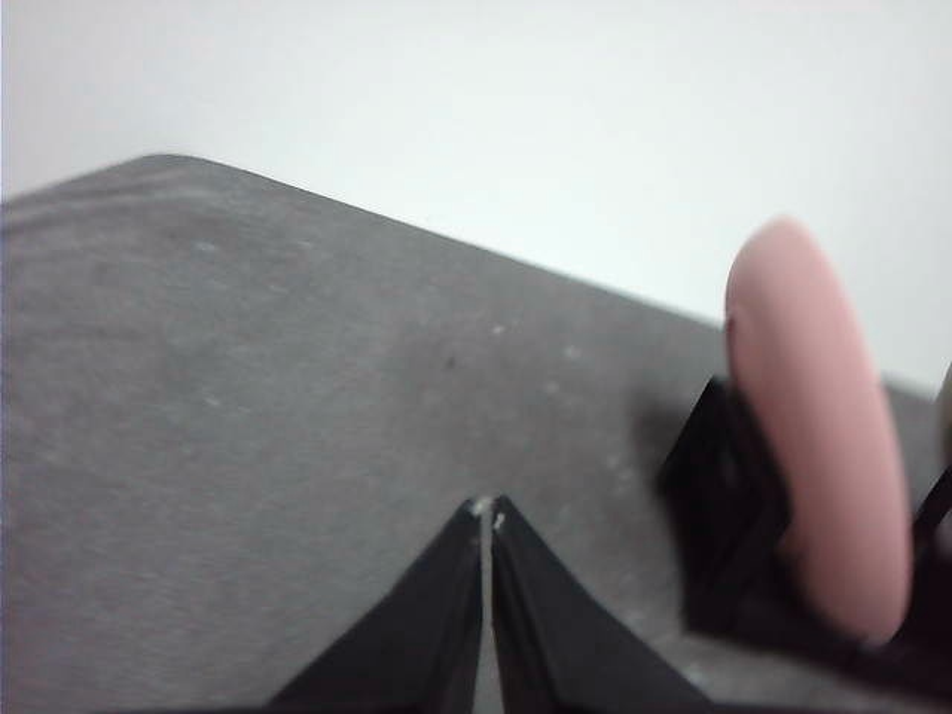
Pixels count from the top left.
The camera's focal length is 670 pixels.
If a marble started at the black rack at x=729, y=521 and rolled straight toward the left edge of the photo, would it cross the photo's centre line?
A) yes B) no
A) yes

Assuming grippers parked at each side edge of the image and the closer one picks things up, will the right gripper pick up the pink plate at x=817, y=432?
A) yes B) no
A) yes

Which way should the camera turn, right or left, for the black rack at x=729, y=521 to still be visible after whatever is at the centre of the current view has left the frame?
A) left B) right
B) right

